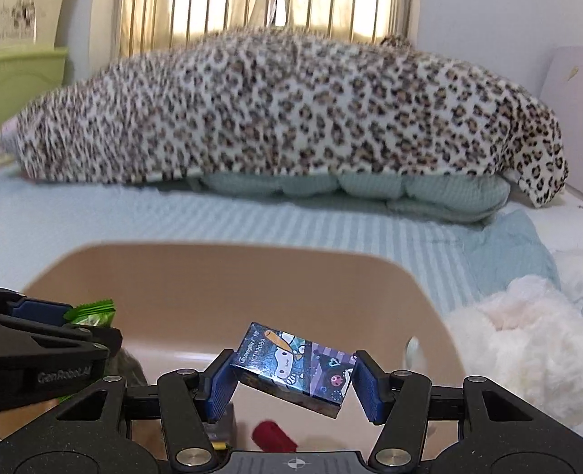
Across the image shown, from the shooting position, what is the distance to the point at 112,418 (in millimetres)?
63

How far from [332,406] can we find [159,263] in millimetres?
216

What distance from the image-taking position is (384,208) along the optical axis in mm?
688

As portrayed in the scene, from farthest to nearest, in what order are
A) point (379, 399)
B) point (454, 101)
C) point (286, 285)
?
point (454, 101) → point (286, 285) → point (379, 399)

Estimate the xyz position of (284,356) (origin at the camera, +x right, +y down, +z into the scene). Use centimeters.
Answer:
(-0.3, 4.4, 12.0)

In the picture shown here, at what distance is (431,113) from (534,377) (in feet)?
1.77

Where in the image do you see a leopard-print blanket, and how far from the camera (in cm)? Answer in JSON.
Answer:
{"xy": [289, 108], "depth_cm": 61.6}

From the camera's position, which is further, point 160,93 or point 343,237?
point 160,93

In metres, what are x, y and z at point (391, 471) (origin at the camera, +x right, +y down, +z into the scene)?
(0.019, 0.043, 0.050)

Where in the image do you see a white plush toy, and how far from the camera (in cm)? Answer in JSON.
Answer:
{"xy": [528, 348], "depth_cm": 17.9}

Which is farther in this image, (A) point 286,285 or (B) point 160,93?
(B) point 160,93

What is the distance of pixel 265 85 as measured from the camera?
61.9 cm

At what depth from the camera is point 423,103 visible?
57.7cm

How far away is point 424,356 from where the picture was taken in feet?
0.67

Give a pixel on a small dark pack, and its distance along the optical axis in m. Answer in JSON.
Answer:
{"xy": [221, 432], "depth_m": 0.201}

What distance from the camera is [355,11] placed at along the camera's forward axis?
1587 millimetres

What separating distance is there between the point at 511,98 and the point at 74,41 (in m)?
1.74

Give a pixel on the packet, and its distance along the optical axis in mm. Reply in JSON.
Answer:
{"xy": [92, 314], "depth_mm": 177}

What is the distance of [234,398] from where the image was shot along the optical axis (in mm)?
262

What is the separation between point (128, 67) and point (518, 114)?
93.3cm

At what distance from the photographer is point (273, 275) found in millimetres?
279
